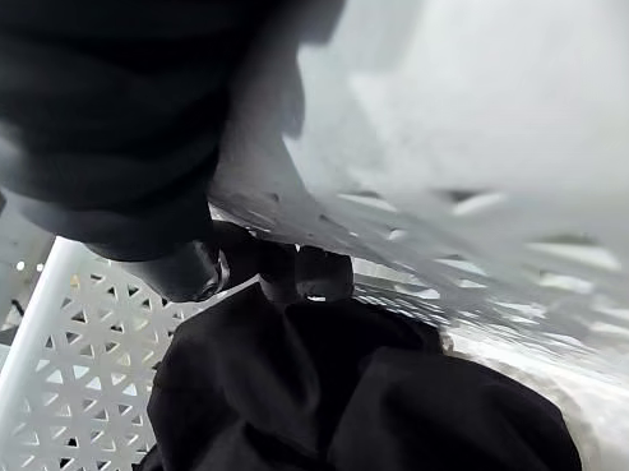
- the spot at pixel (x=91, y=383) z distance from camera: 0.189 m
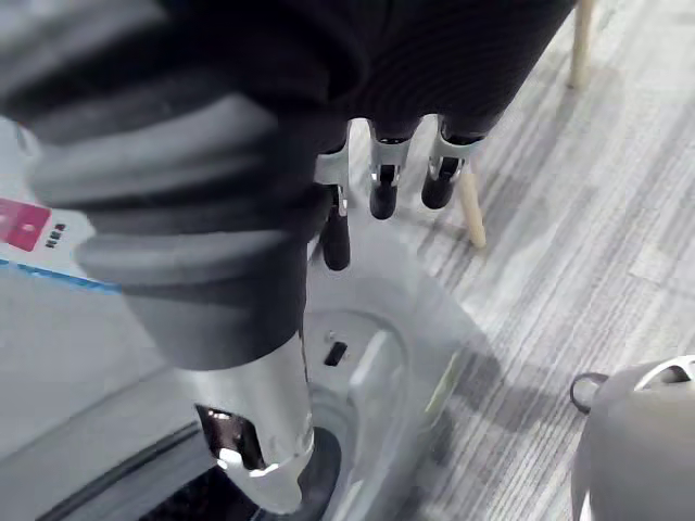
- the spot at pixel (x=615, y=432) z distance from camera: 0.181 m
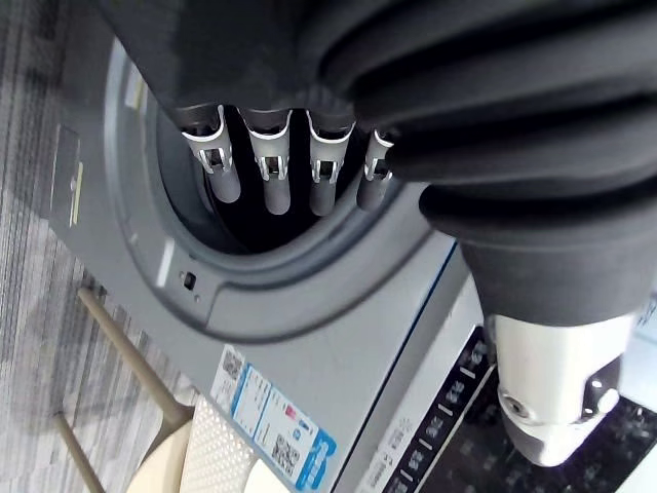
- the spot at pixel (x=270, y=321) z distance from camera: 0.253 m
